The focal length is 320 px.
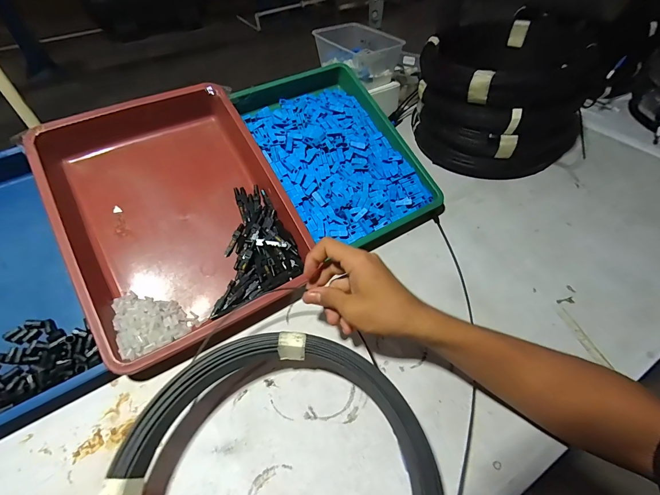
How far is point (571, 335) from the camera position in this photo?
0.376m

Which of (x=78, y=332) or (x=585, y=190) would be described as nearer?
(x=78, y=332)

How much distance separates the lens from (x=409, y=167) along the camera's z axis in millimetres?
525

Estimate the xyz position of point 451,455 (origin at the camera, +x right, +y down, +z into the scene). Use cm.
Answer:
(11.4, 19.5, 30.3)

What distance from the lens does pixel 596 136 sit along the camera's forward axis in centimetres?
63.9

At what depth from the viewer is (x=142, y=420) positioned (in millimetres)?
268

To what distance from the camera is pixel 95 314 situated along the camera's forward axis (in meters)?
0.353

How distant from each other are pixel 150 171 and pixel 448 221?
18.36 inches

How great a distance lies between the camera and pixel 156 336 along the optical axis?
0.378 metres

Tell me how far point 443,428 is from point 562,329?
193mm

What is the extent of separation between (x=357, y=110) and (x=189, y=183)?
30.8cm

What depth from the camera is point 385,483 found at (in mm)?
293

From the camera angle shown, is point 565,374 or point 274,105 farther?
point 274,105

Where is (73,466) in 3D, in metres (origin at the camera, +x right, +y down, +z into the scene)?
(-0.251, 0.214, 0.316)

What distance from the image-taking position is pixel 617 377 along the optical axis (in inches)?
11.04

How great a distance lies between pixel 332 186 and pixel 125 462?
39.9 centimetres

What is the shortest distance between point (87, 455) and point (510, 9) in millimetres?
1134

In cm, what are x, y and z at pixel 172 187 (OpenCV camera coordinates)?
(-23.9, -9.1, 48.9)

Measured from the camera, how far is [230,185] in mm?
494

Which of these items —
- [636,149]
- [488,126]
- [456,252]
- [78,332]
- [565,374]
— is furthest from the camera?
[636,149]

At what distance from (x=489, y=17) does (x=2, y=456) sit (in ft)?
3.924

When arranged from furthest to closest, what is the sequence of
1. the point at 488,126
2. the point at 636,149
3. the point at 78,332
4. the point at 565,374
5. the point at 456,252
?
the point at 636,149 > the point at 488,126 > the point at 456,252 > the point at 78,332 > the point at 565,374

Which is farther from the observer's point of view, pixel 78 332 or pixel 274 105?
pixel 274 105
